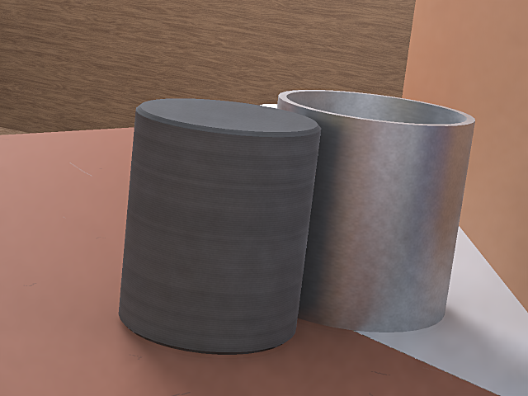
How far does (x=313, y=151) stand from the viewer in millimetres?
352

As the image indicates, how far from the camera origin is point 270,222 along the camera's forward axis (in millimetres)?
343

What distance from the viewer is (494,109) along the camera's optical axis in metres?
0.512

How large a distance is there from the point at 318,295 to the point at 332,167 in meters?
0.047

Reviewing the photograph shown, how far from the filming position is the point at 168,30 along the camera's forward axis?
410.7 centimetres

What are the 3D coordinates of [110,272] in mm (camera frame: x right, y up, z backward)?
(-60, -29, -420)

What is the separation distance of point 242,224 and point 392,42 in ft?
11.447

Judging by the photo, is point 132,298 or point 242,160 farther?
point 132,298

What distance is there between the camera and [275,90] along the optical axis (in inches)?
156.15

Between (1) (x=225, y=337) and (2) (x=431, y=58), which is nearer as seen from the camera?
(1) (x=225, y=337)

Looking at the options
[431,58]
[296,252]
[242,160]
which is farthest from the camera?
[431,58]

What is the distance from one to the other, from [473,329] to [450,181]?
59 millimetres

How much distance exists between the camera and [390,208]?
14.79 inches

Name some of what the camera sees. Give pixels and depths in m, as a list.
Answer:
- cylinder [217,224]: 0.338 m

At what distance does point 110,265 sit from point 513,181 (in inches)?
6.99

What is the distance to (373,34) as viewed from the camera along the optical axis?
3777 mm

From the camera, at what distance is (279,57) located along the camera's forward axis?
3.938m

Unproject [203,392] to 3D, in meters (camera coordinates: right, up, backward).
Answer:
(-0.018, -0.058, -0.319)
